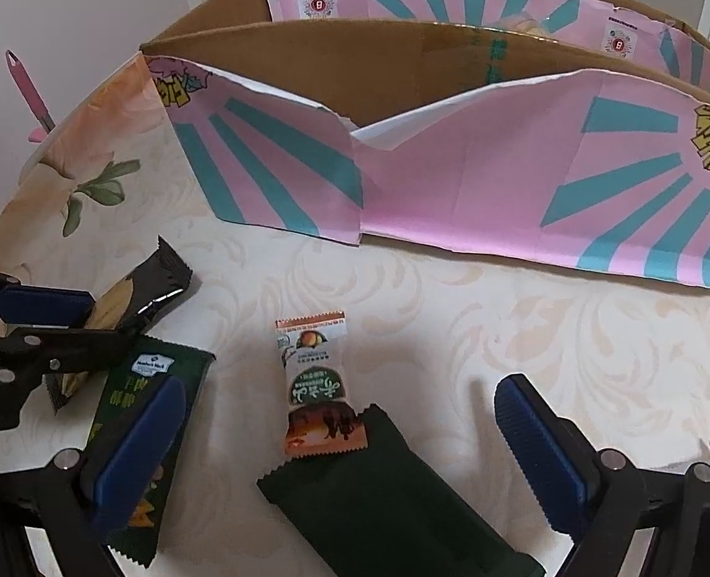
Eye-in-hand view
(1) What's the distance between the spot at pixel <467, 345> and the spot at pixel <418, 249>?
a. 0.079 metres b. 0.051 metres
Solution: b
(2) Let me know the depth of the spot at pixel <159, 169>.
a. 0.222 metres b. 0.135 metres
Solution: a
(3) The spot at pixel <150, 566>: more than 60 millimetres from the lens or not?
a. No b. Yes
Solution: b
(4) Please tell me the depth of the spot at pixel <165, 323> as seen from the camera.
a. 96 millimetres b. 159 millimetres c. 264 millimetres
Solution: b
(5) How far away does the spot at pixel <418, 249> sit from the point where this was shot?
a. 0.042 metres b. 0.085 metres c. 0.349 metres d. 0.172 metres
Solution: d
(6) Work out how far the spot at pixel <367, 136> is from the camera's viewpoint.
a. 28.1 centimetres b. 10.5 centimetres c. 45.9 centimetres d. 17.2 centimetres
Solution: b
